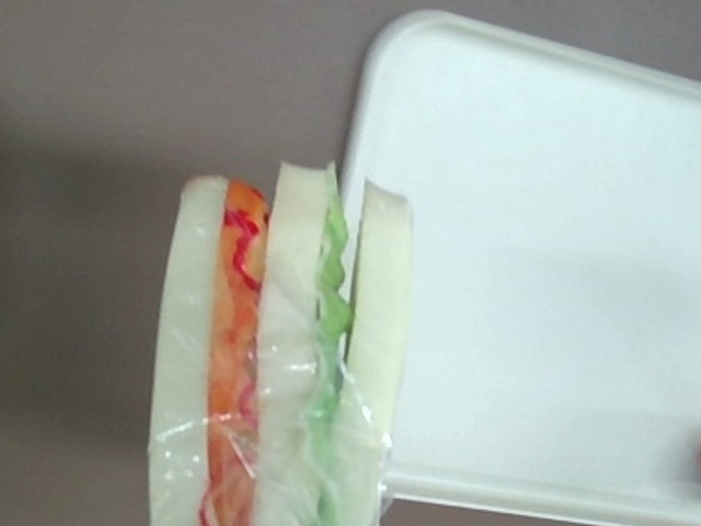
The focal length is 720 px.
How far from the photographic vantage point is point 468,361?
1.344 ft

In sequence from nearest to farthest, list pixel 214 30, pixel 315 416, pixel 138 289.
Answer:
pixel 315 416
pixel 214 30
pixel 138 289

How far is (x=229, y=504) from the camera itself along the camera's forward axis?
0.105m

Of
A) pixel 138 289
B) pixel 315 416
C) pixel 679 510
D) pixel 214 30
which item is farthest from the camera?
pixel 679 510

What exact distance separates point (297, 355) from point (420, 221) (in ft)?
0.931

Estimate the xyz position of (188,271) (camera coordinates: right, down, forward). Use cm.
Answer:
(-2.7, 0.2, 11.9)

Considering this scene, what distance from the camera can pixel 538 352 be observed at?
1.352 ft

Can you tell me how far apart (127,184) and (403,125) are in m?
0.145

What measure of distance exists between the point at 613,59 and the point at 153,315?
0.921 ft

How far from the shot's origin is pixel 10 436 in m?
0.401

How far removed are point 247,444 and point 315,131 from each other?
287mm

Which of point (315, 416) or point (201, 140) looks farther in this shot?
point (201, 140)

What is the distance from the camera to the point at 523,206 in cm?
39.3

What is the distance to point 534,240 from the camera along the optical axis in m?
0.397

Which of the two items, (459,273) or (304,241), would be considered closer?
(304,241)

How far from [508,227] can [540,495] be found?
17.4cm

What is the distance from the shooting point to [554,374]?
1.364 feet

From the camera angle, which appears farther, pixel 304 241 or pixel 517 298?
pixel 517 298

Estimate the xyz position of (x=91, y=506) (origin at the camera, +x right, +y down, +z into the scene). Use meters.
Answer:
(-0.153, 0.144, 0.414)

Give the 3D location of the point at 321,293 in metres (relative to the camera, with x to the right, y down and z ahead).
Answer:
(-0.005, 0.005, 0.118)

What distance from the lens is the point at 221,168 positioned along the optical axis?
1.245ft

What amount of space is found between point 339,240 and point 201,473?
46 mm

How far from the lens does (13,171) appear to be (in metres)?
0.371
